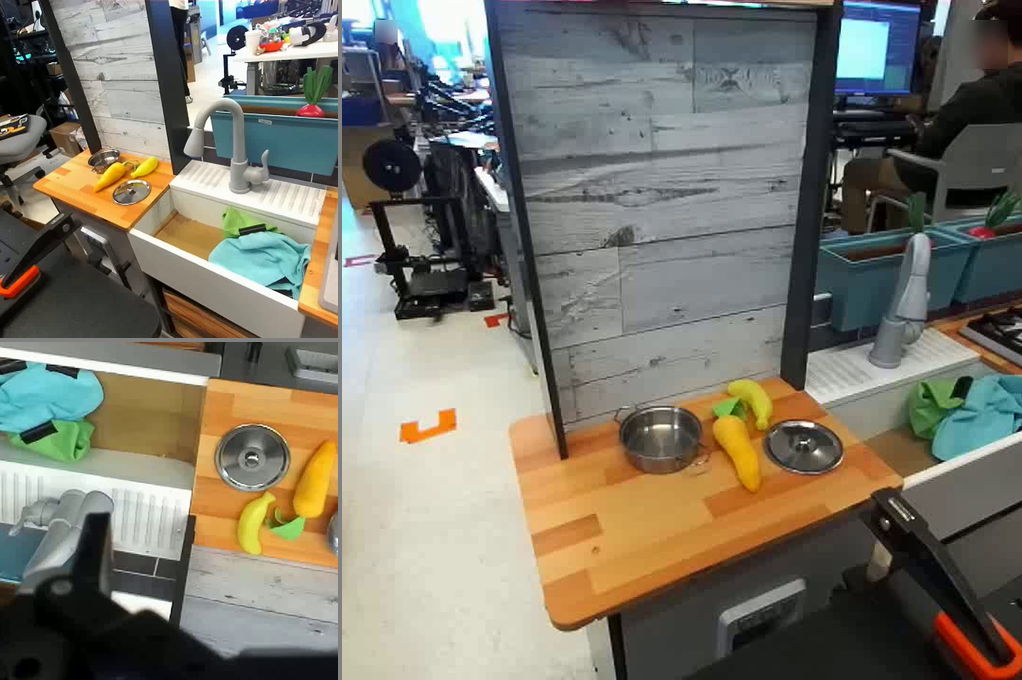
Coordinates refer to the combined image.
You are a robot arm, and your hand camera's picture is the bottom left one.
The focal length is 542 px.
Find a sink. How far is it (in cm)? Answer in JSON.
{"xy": [151, 414], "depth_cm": 83.3}
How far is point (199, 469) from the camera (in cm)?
74.9
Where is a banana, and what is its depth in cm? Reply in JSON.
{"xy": [251, 522], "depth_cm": 74.4}
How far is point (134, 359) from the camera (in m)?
0.769
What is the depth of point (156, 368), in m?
0.728
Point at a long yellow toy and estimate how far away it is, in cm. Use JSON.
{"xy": [314, 485], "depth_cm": 69.3}
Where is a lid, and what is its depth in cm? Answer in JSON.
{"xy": [251, 457], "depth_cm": 72.7}
